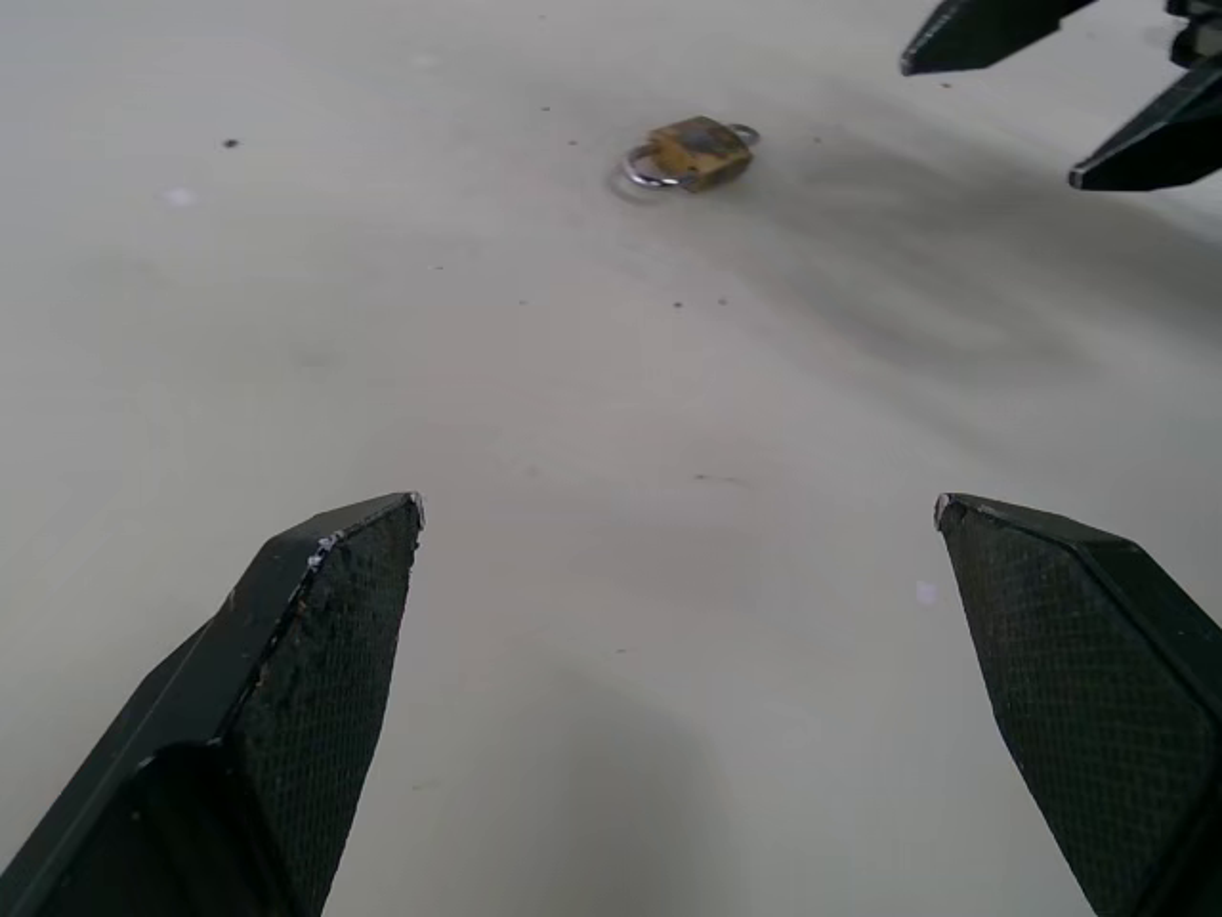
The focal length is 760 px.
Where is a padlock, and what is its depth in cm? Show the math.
Position in the image: (692, 151)
Edge pixels: (629, 154), (753, 154)
Span in pixels = 753 − 629 = 124 px
True span ≈ 3.9 cm
Depth = focal length × true span ÷ span in pixels = 760 × 3.9 ÷ 124 = 23.9 cm
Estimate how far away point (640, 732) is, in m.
0.110
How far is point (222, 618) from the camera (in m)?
0.067
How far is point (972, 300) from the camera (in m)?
0.206
